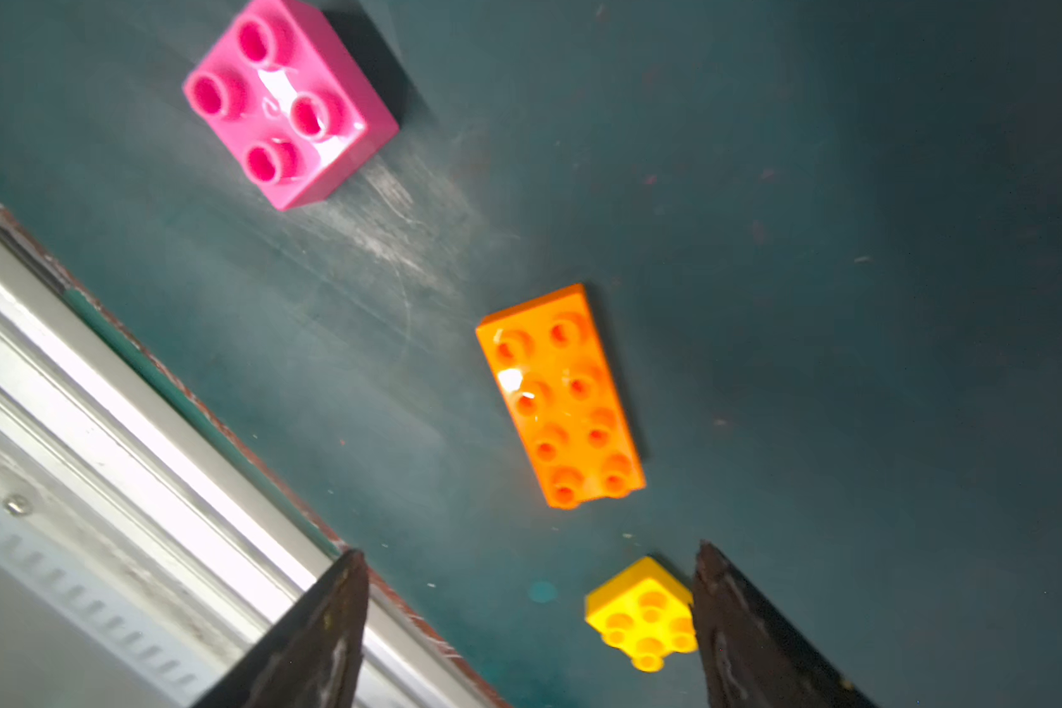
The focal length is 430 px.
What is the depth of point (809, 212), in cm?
10.8
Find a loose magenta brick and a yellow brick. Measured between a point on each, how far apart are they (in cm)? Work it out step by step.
Loose magenta brick: pixel (291, 95), depth ≈ 9.4 cm
Yellow brick: pixel (643, 612), depth ≈ 15.3 cm
Gap in the image plane ≈ 17.1 cm
Depth gap = 15.3 − 9.4 = 5.9 cm
Straight-line distance = √(gap in the image plane² + depth gap²) = √(17.1² + 5.9²) = 18.1 cm
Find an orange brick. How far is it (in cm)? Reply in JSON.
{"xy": [560, 395], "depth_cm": 12.3}
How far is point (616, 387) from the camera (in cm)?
13.2
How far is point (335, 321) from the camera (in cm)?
13.6
